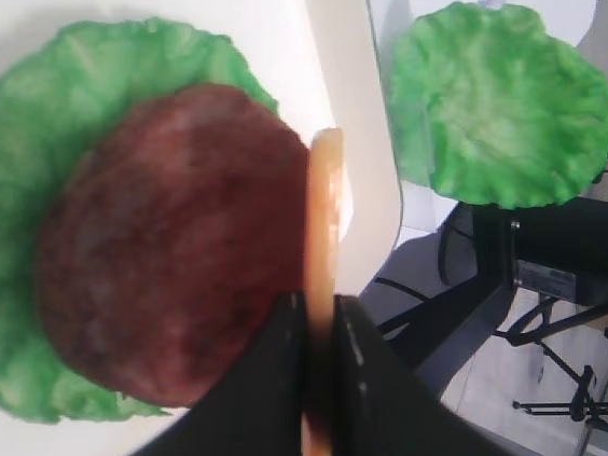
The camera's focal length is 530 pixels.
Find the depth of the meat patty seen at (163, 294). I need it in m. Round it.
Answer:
0.14 meters
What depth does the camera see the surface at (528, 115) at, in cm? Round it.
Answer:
26 centimeters
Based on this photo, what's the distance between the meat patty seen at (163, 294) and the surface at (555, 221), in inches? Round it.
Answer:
16 inches
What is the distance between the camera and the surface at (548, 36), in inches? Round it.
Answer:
9 inches
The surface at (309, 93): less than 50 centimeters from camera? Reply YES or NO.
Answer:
YES
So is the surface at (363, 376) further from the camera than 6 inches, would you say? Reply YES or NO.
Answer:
NO
